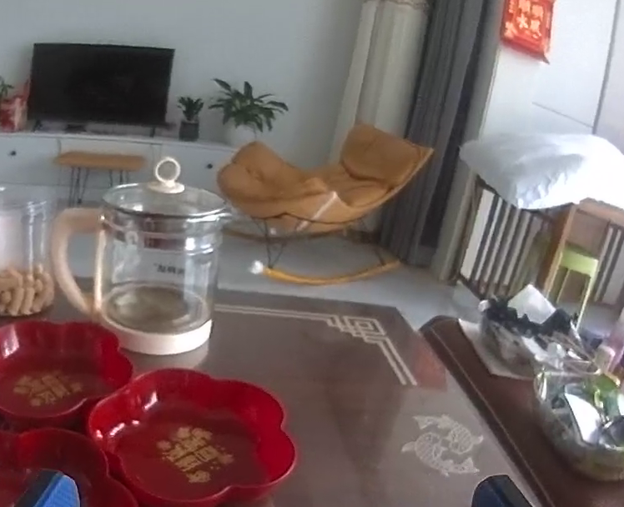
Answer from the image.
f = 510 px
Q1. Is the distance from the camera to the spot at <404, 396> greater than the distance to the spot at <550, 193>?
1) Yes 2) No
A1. 2

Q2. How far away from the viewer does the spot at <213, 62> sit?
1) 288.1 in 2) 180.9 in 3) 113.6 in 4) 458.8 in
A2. 3

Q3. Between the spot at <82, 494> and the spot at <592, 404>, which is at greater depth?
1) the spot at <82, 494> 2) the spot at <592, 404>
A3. 2

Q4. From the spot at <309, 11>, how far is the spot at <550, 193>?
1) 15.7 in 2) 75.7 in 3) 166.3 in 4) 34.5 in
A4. 2

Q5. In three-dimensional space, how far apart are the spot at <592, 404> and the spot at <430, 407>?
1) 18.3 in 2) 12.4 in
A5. 2

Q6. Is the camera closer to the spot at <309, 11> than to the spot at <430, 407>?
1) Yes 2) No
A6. 2

